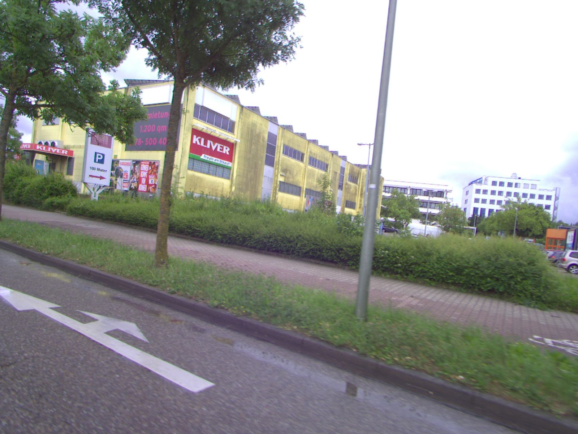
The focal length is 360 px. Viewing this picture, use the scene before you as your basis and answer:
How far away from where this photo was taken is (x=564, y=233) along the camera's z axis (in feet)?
190

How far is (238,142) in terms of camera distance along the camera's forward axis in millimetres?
36437

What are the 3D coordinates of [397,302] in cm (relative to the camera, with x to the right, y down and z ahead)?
(230, 173, 746)

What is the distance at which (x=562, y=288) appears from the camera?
8826 millimetres

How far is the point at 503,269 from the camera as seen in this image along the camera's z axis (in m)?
9.26

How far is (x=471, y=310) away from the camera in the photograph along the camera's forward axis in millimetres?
7294

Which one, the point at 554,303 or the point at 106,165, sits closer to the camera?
the point at 554,303

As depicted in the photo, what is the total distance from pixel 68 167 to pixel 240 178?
66.7 feet

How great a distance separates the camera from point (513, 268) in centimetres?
909

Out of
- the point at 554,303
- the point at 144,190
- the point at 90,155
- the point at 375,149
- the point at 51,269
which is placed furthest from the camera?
the point at 144,190

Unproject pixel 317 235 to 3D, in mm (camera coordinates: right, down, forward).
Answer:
(979, 626, 12239)

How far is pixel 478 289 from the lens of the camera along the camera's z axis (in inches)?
369

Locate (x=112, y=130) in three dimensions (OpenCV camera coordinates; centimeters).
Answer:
(-648, -306, 1333)

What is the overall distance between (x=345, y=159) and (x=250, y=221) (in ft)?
170

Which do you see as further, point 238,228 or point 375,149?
point 238,228

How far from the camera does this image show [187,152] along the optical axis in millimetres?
31015

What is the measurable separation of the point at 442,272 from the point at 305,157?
4000 cm

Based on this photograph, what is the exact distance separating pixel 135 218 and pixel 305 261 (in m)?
9.64

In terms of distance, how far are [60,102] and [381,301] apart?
11870mm

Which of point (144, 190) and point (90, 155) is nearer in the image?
point (90, 155)

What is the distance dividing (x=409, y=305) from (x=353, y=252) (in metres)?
4.18

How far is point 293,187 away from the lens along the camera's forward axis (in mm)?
46917

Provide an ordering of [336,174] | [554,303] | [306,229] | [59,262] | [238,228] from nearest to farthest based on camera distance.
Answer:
[59,262] < [554,303] < [306,229] < [238,228] < [336,174]
